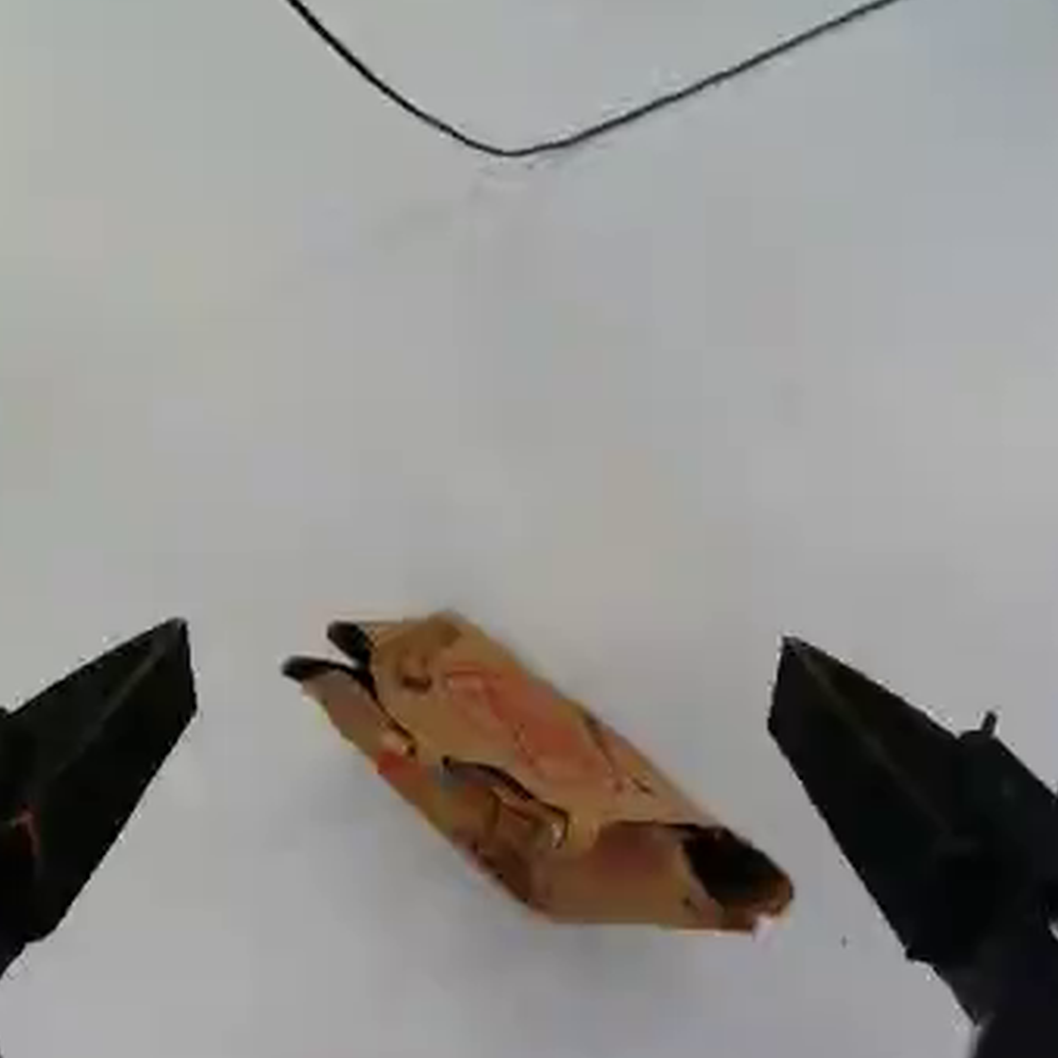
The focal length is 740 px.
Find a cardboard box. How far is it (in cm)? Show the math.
Location: (525, 781)
Opposite edges: (338, 627), (704, 929)
Apparent size = sqrt((704 - 338)**2 + (929 - 627)**2) = 475 px
True size ~ 33.1 cm
Distance = focal length * true size / apparent size = 740 * 33.1 / 475 = 51.6 cm
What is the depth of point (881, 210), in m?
1.10
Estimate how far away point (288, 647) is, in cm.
87.6
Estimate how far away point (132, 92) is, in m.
1.22
